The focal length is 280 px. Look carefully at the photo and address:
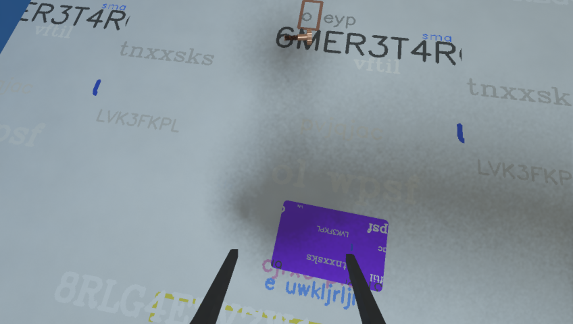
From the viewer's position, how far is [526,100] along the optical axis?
24.9cm

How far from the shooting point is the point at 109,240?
8.97 inches

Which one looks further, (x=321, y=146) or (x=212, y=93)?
(x=212, y=93)

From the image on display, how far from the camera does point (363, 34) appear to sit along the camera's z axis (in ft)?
0.92

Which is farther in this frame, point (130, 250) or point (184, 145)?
point (184, 145)

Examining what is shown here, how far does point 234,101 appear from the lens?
263 mm

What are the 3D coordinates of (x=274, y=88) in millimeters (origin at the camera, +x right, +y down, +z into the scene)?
(-11, -71, 266)

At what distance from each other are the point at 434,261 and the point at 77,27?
418mm

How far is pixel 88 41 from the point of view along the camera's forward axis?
294 millimetres

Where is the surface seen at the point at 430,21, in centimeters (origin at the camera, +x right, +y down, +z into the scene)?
(14.7, -14.4, 28.2)

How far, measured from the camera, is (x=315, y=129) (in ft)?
0.82

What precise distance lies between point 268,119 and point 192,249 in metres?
0.13

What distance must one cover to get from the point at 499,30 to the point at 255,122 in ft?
0.85

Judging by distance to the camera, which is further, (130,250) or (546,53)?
(546,53)

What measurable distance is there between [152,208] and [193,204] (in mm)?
35

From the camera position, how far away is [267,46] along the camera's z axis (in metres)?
0.28

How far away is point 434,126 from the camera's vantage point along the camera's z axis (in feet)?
0.81
